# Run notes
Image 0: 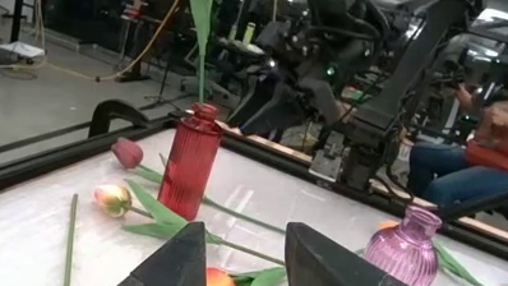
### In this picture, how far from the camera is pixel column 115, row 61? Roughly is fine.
approximately 4.96 m

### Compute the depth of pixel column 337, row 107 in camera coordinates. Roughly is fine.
approximately 0.50 m

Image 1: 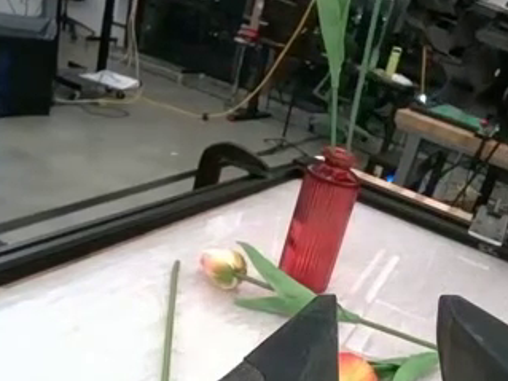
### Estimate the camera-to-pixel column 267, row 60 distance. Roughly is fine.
approximately 4.72 m

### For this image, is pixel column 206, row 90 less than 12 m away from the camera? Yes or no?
yes

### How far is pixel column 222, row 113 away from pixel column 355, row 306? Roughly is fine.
approximately 4.28 m

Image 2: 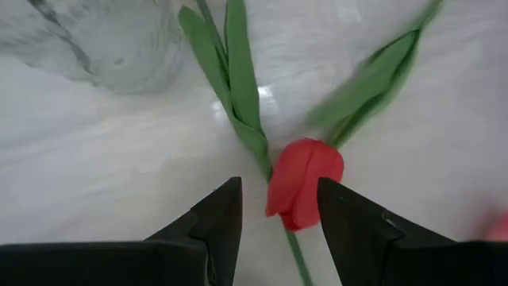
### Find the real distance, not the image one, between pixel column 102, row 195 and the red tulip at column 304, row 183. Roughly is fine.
approximately 0.11 m

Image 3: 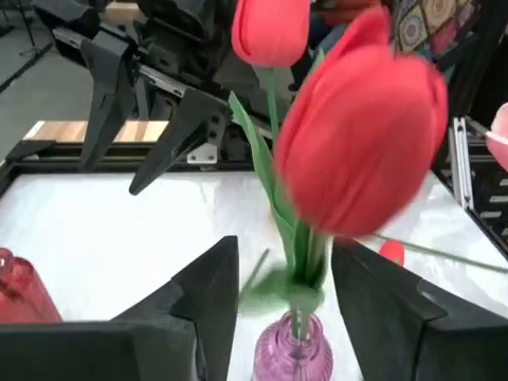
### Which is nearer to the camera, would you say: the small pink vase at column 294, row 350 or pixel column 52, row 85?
the small pink vase at column 294, row 350

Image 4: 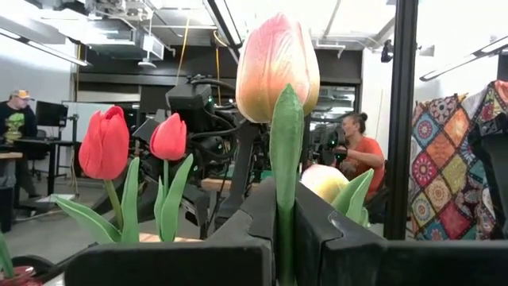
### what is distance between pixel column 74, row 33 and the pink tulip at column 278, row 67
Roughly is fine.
approximately 4.95 m

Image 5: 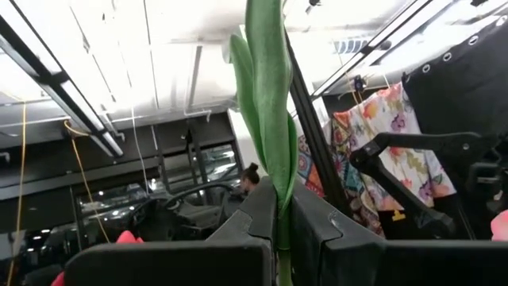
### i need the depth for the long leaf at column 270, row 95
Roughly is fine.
approximately 0.09 m

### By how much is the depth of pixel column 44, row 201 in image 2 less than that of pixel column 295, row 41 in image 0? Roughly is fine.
0.36 m

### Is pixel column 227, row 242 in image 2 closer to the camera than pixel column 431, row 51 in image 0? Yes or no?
yes

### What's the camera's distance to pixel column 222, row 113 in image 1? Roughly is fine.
approximately 4.67 m

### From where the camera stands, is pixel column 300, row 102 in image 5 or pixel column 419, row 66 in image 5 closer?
pixel column 300, row 102 in image 5

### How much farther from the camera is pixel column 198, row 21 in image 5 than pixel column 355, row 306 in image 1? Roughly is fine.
2.39 m

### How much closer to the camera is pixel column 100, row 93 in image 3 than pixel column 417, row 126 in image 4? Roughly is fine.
2.92 m

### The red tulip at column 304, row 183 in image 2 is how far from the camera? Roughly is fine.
approximately 0.12 m

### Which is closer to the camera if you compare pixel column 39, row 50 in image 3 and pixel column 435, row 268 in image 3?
pixel column 435, row 268 in image 3

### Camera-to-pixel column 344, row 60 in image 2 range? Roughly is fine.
approximately 0.15 m

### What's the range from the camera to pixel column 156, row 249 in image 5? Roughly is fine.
approximately 0.03 m

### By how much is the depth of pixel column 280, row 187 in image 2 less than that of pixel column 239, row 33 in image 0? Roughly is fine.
4.55 m

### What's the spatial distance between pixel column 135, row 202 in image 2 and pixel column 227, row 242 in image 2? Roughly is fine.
approximately 0.09 m

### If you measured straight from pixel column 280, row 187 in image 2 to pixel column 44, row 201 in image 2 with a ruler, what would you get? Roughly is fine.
approximately 0.13 m

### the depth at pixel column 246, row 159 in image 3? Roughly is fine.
approximately 0.59 m

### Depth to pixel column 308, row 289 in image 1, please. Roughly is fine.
approximately 0.44 m

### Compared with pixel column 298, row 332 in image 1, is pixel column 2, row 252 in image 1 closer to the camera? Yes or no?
no

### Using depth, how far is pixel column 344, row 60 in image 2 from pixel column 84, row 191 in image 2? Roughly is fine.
approximately 0.17 m

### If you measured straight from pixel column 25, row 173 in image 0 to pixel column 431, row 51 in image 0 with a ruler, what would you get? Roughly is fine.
approximately 0.64 m

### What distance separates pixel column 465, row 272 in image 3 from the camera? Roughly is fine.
approximately 0.44 m

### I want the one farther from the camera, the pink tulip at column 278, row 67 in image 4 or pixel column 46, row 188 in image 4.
pixel column 46, row 188 in image 4

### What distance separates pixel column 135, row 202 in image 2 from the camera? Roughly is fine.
approximately 0.15 m

